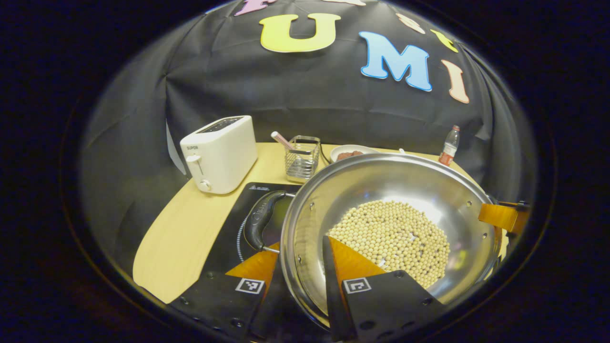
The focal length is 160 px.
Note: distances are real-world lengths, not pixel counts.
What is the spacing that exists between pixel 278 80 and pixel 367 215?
0.574 m

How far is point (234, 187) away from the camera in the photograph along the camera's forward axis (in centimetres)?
35.4

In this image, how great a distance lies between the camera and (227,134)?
296mm

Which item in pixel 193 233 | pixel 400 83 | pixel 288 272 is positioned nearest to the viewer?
pixel 288 272

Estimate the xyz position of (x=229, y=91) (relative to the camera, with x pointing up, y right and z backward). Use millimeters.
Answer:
(385, -307, -483)

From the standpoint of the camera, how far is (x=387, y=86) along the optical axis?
44.2cm

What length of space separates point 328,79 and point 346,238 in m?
0.576

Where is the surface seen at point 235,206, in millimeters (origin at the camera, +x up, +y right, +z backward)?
(-70, -130, -259)

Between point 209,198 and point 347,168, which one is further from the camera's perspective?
point 209,198

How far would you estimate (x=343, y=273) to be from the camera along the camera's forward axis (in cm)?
7.6

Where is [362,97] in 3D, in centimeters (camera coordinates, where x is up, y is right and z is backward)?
(33.7, 22.7, -49.2)

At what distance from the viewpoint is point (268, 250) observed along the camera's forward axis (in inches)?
4.32

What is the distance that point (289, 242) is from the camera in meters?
0.109

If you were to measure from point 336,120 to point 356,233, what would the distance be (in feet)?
1.671

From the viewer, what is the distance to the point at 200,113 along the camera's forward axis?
0.528 m

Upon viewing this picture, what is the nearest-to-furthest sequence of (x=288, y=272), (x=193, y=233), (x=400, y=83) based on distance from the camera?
(x=288, y=272) → (x=193, y=233) → (x=400, y=83)

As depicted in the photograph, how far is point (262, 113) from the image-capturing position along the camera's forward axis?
551 mm

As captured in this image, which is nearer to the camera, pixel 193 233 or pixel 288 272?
pixel 288 272

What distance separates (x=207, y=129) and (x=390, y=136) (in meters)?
0.684

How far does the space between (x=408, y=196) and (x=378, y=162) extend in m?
0.095

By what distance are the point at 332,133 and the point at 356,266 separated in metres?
0.584

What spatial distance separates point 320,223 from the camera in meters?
0.175

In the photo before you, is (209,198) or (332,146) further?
(332,146)
